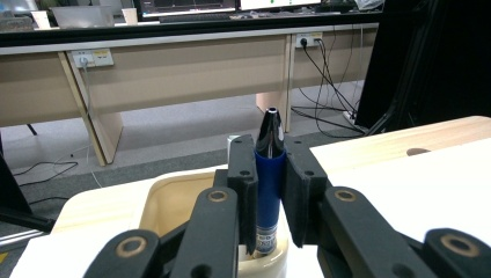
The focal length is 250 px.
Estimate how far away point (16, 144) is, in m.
1.84
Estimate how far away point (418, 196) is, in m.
0.31
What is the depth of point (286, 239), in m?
0.11
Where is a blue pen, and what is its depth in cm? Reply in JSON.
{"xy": [270, 174], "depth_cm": 9.4}
